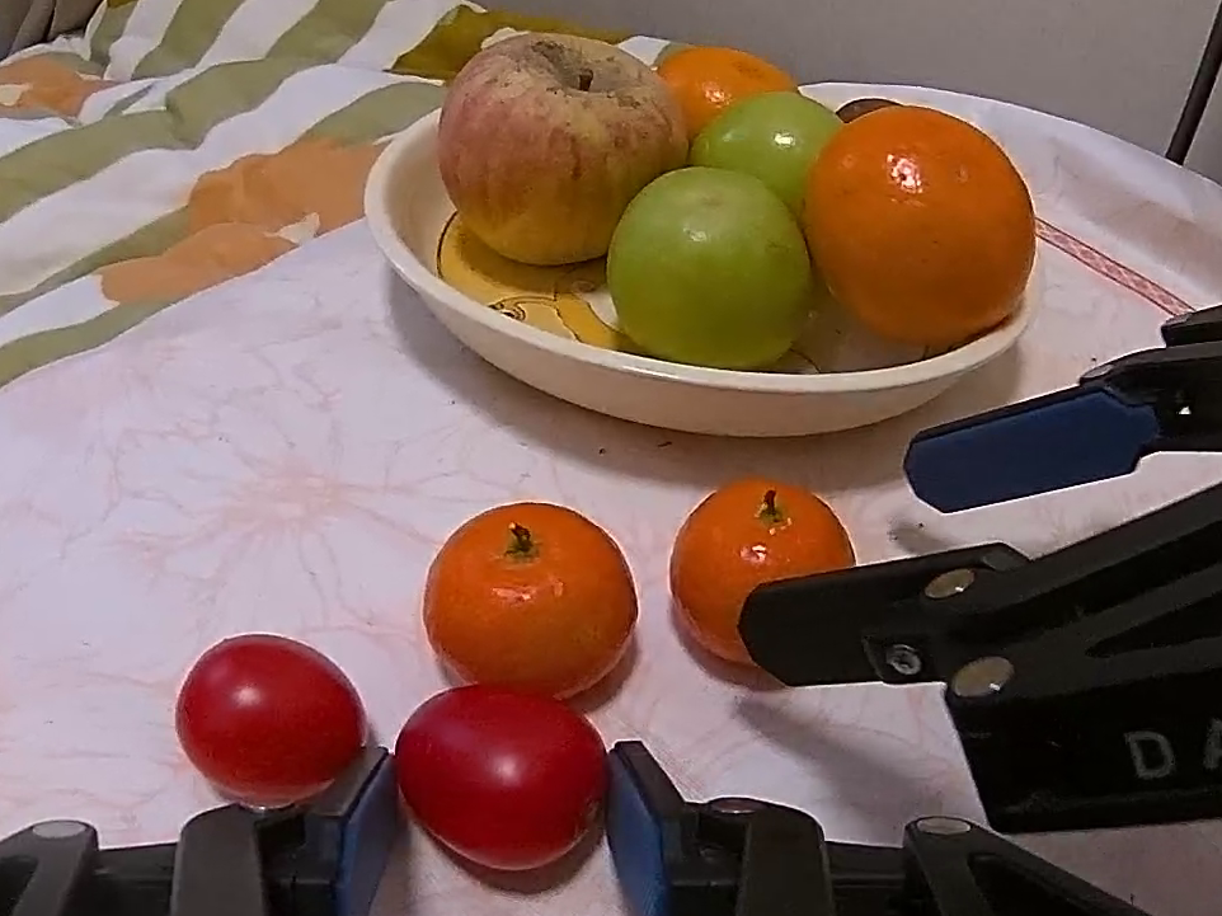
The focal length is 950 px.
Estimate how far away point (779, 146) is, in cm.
23.8
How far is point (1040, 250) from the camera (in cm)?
30.6
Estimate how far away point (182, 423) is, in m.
0.24
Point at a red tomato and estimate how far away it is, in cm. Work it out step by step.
Location: (503, 775)
Edges: (476, 867), (518, 690)
Apparent size = √((518 - 476)² + (867 - 690)²) = 182 px
Actual size ≈ 3.0 cm
Depth = focal length · actual size / apparent size = 950 · 3.0 / 182 = 15.7 cm
